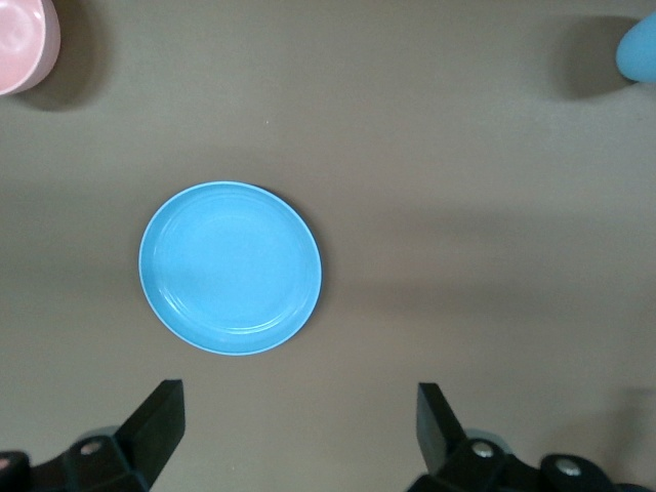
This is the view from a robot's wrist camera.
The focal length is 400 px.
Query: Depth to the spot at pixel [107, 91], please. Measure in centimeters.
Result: It's 40.6 cm away.
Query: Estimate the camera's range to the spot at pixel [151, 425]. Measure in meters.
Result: 0.121 m or so.
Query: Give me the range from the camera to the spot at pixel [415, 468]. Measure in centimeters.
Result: I'd estimate 52.8 cm.
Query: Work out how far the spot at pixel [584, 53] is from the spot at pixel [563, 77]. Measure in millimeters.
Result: ~29 mm
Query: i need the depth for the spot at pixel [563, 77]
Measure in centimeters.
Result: The spot at pixel [563, 77] sits about 40.0 cm away.
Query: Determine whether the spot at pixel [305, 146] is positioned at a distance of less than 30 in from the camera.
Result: yes
